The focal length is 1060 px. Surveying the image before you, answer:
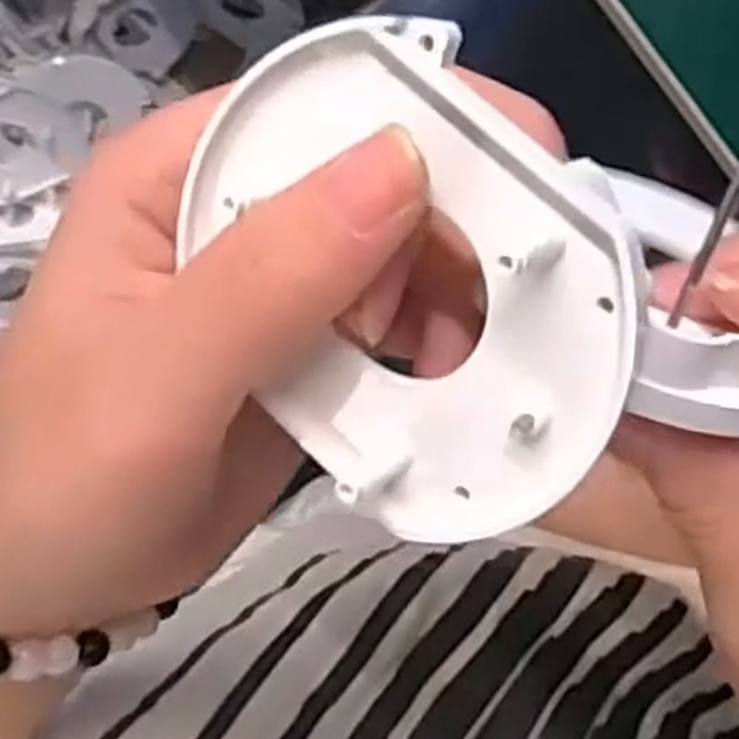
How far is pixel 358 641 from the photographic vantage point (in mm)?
299

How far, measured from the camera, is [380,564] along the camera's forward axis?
33.5 cm

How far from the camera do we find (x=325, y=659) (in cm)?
28.9

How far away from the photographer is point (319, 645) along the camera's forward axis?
11.40 inches

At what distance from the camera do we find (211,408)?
0.479ft

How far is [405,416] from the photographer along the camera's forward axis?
154mm

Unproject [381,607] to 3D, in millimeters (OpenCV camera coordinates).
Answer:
(6, 63, 310)

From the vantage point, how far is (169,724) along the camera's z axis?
0.253m

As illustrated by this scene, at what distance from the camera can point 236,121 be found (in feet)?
0.502

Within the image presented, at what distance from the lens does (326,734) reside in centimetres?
28.3
